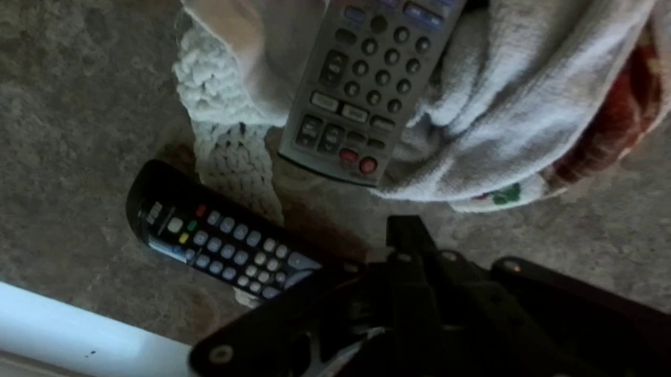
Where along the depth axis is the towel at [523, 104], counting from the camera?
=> 0.161 m.
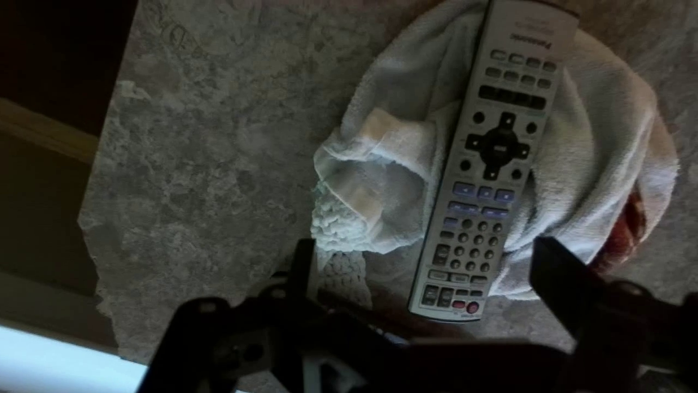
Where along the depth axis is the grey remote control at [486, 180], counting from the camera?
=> 0.232 m.
